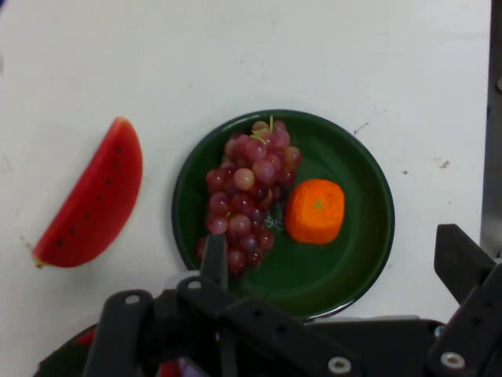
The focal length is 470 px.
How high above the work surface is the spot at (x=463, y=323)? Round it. It's 37 centimetres up.
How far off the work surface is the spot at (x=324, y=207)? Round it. It's 5 centimetres up.
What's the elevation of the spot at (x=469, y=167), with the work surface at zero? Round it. It's 0 centimetres up.
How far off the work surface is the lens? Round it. It's 47 centimetres up.
